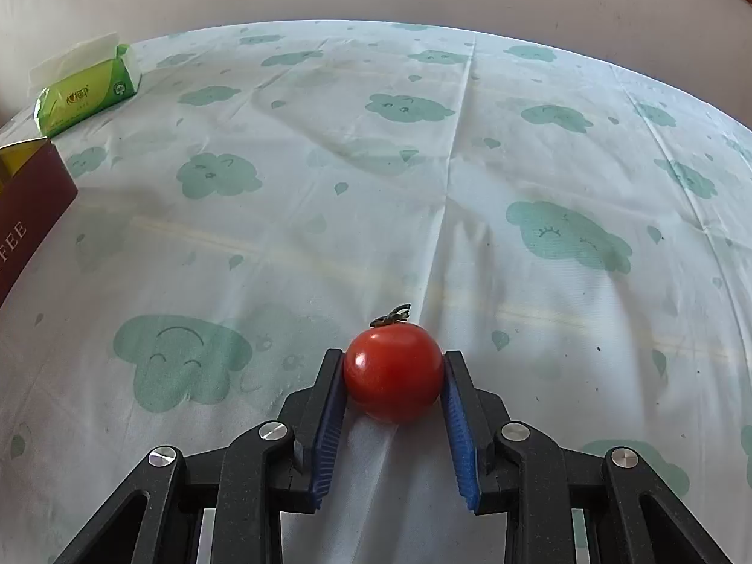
### Let me know whether the red tomato exceeds 1.7 centimetres in width. Reply YES or NO.
YES.

### What is the depth value of the red tomato (centimetres)? No need to be exact. Answer in a sentence.
The estimated depth of the red tomato from the camera is 10 centimetres.

